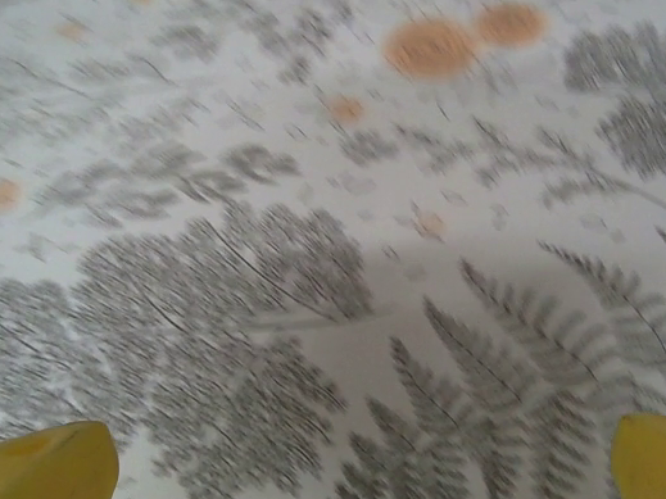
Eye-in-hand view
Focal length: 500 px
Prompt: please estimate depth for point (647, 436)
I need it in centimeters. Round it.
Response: 8 centimeters

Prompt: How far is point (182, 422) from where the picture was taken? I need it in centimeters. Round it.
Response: 16 centimeters

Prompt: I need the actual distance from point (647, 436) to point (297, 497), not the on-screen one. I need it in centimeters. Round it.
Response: 10 centimeters

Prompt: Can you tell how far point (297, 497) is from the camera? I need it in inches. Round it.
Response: 6 inches

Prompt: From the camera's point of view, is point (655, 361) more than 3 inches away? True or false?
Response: true

